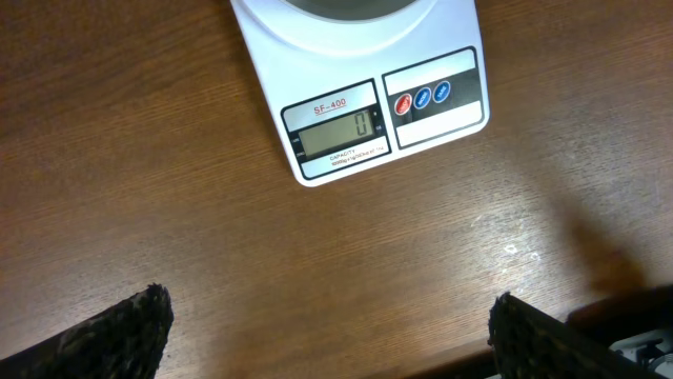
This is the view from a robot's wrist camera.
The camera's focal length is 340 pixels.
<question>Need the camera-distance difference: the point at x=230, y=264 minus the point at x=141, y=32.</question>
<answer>50 millimetres more distance.</answer>
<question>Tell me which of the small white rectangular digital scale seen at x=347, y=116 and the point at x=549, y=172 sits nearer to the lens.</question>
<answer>Going with the small white rectangular digital scale seen at x=347, y=116.</answer>
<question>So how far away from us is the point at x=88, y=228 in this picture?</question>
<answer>Somewhere near 264 millimetres.</answer>
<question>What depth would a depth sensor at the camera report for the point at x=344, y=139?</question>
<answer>Roughly 246 millimetres.</answer>
